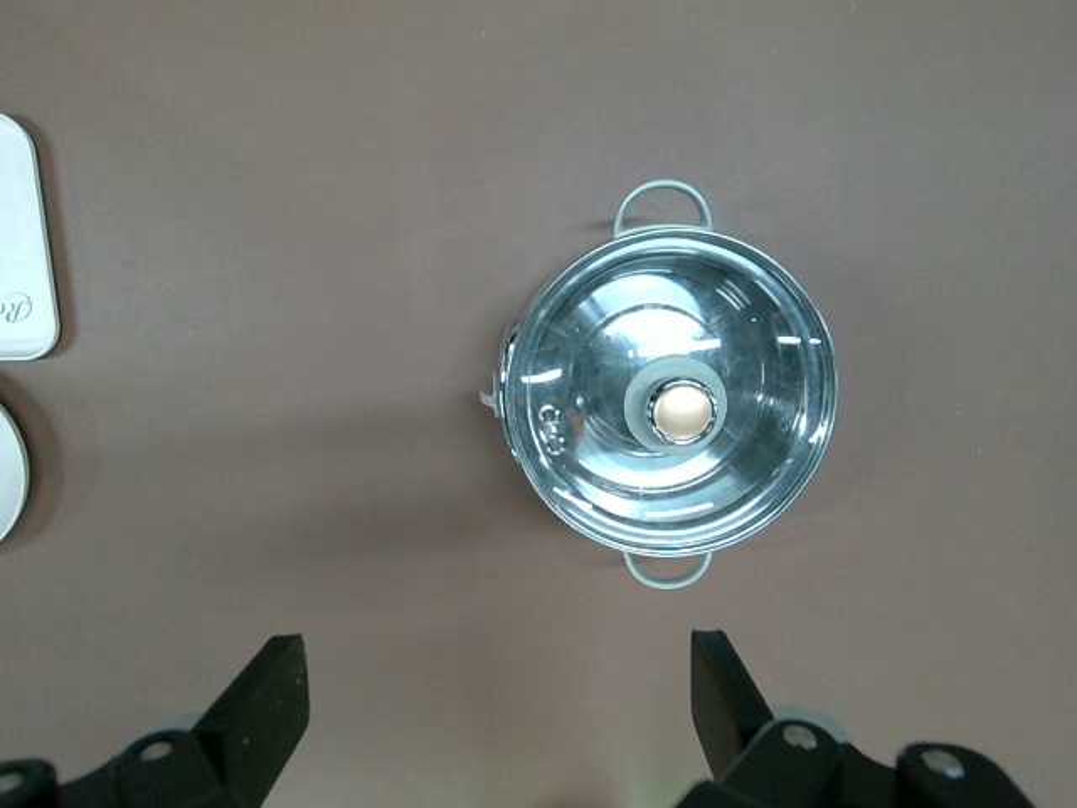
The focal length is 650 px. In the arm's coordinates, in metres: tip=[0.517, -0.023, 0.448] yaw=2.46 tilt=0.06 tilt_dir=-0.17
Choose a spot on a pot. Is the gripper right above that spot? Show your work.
Pot: at (663, 396)
Going straight down, the gripper lands at: (547, 419)
Offset right in the picture ≈ 0.079 m
Offset up in the picture ≈ 0.027 m
Picture right, in the arm's axes = (cos(yaw), sin(yaw)) = (cos(2.46), sin(2.46)) = (-0.777, 0.630)
Picture up, in the arm's axes = (-sin(yaw), cos(yaw)) = (-0.630, -0.777)
Move = offset right × picture right + offset up × picture up = 0.079 × (-0.777, 0.630) + 0.027 × (-0.630, -0.777) = (-0.078, 0.029) m
New position = tip + move = (0.517, -0.023) + (-0.078, 0.029) = (0.439, 0.006) m
Length of the move = √((-0.078)² + 0.029²) = 0.083 m
Lined up (within 0.02 m)? 0.083 ≥ 0.02, so no
